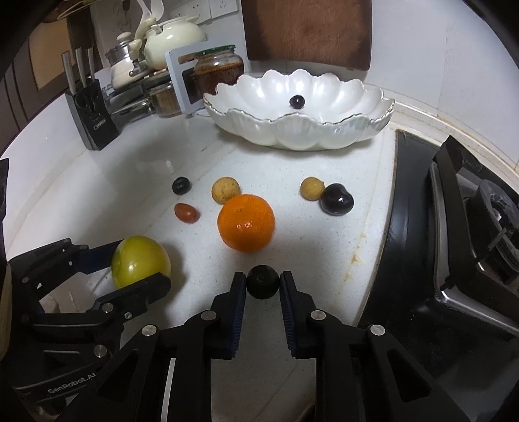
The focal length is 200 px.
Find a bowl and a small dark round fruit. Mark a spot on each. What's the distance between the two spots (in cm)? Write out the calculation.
Bowl: at (328, 103), depth ≈ 31.9 cm
Small dark round fruit: at (262, 281), depth ≈ 11.8 cm
Offset in the image plane ≈ 29.4 cm
Depth offset = 31.9 − 11.8 = 20.1 cm
Total distance = √(offset in the image plane² + depth offset²) = √(29.4² + 20.1²) = 35.6 cm
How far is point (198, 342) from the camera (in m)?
0.062
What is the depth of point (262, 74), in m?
0.393
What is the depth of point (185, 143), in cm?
30.1
